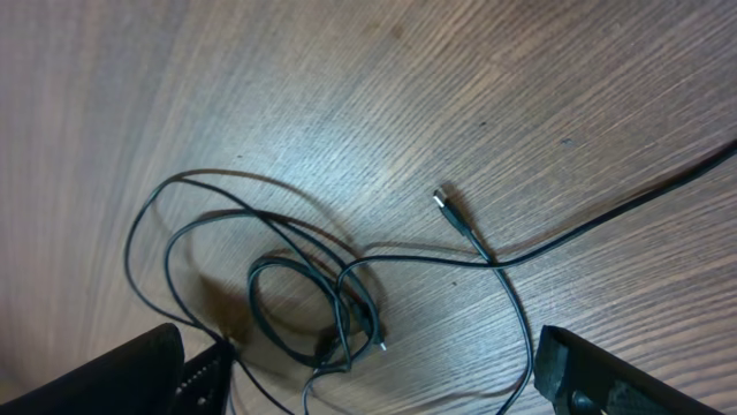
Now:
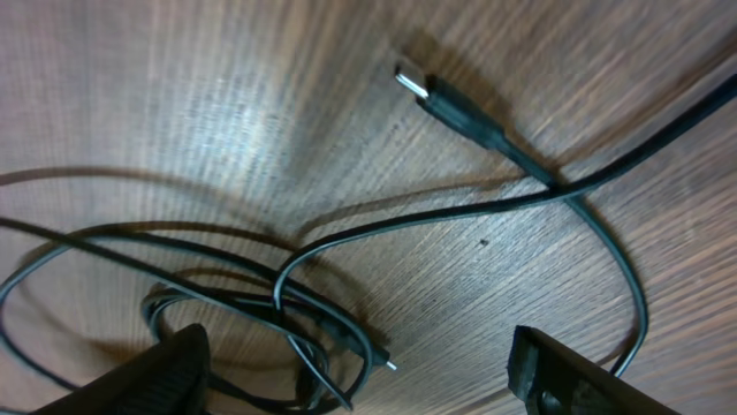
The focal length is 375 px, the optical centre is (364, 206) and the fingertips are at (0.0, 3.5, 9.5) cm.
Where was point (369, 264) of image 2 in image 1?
[393, 277]
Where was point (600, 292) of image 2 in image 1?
[510, 334]
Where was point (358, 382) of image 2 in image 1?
[360, 351]
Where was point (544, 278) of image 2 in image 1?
[481, 316]
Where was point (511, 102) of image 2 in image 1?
[478, 219]
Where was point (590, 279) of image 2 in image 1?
[505, 324]
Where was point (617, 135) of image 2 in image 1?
[521, 248]
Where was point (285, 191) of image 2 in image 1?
[366, 225]
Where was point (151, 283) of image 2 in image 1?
[267, 250]
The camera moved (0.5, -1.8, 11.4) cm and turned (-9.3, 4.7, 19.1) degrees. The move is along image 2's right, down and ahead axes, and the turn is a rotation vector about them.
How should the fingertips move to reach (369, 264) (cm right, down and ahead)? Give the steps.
Match in image 1: (393, 277)
Lens distortion: small
With the camera's turn undone = (393, 277) rotated by (9.3, -4.7, -19.1) degrees = (374, 208)
Parallax in y = 208 - 264 = -56 px
Pixels from centre = 208 - 206 = 2 px
Depth = (focal length * move down - pixels from centre * move ahead) / parallax = (375 * (-1.8) - 2 * 11.4) / (-56) = (-675 - 22.8) / (-56) = -697.8 / (-56) = 12.5 cm
Right of the camera = (x - centre x) * depth / focal length = (369 - 364) * 12.5 / 375 = 0.2 cm
Down from the camera = (y - centre y) * depth / focal length = (264 - 206) * 12.5 / 375 = 1.9 cm
From the fingertips = (right, down, depth) - fingertips = (0.2, 1.9, 12.5) - (0.0, 3.5, 9.5) = (0.2, -1.6, 3.0) cm
Between the fingers? no
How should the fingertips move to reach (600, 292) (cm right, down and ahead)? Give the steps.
Match in image 1: (510, 334)
Lens distortion: small
With the camera's turn undone = (510, 334) rotated by (9.3, -4.7, -19.1) degrees = (494, 222)
Parallax in x = 494 - 600 = -106 px
Pixels from centre = 494 - 364 = 130 px
Depth = (focal length * move right - pixels from centre * move ahead) / parallax = (375 * 0.5 - 130 * 11.4) / (-106) = (187.5 - 1482) / (-106) = -1294.5 / (-106) = 12.2 cm
Right of the camera = (x - centre x) * depth / focal length = (600 - 364) * 12.2 / 375 = 7.7 cm
Down from the camera = (y - centre y) * depth / focal length = (292 - 206) * 12.2 / 375 = 2.8 cm
From the fingertips = (right, down, depth) - fingertips = (7.7, 2.8, 12.2) - (0.0, 3.5, 9.5) = (7.7, -0.7, 2.7) cm
Between the fingers? no
